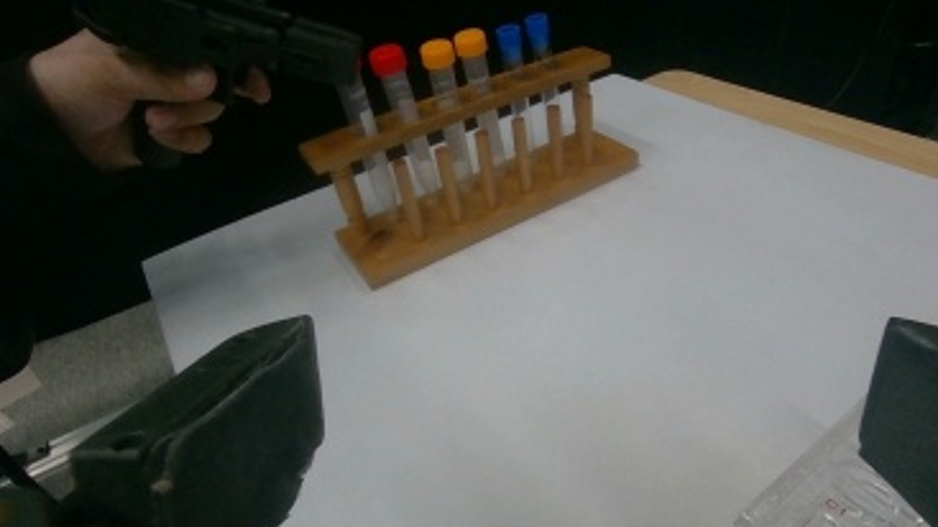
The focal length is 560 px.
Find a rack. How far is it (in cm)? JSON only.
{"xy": [397, 239], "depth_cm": 39.6}
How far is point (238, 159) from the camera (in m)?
1.099
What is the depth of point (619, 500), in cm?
24.4
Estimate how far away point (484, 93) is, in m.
0.388
